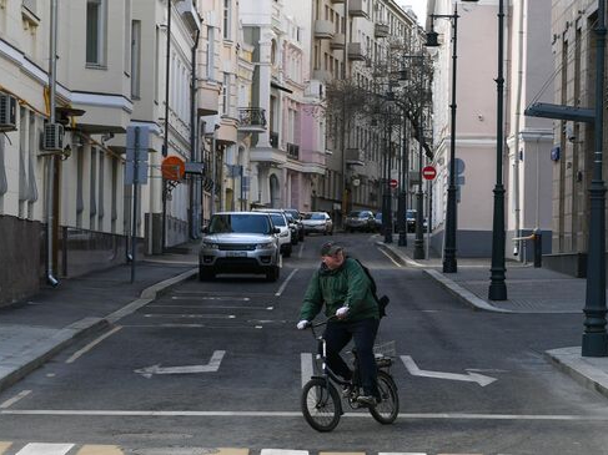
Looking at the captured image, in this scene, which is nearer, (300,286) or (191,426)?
(191,426)

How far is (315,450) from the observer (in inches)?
468

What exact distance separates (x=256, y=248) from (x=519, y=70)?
17525 millimetres

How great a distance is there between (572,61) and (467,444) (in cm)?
2825

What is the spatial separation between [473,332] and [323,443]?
11.9 meters

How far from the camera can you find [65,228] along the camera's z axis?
32.9m

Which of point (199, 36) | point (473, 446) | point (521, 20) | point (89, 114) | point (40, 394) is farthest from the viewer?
point (199, 36)

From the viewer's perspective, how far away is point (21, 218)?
28.0 metres

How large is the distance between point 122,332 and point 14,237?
200 inches

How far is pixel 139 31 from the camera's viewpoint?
146 feet

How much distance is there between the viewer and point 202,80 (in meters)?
66.2

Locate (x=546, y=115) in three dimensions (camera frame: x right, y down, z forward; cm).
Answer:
(454, -211, 2885)

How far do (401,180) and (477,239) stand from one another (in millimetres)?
17063

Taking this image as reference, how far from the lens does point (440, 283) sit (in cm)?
3672

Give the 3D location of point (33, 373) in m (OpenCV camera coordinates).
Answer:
(-3.02, 1.63, 17.20)

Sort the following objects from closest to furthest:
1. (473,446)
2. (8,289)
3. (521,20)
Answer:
(473,446) → (8,289) → (521,20)

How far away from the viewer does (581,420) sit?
1395cm

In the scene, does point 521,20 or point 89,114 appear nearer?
point 89,114

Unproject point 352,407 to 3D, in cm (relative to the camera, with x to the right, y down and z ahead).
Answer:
(43, 159, 1357)

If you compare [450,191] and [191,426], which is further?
[450,191]

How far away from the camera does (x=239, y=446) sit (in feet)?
39.5

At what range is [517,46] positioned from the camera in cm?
5137

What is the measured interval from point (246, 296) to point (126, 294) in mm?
2872
